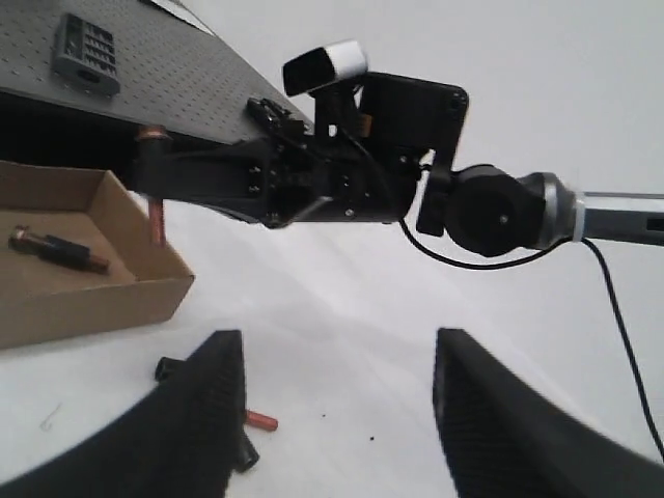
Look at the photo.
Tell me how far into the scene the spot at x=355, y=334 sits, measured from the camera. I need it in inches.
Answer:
22.9 inches
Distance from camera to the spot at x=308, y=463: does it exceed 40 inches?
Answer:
no
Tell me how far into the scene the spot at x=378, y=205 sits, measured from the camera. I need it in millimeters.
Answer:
342 millimeters
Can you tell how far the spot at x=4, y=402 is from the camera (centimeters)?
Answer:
29.5 centimeters
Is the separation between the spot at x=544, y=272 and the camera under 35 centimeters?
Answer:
no
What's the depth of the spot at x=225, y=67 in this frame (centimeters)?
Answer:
101.1 centimeters
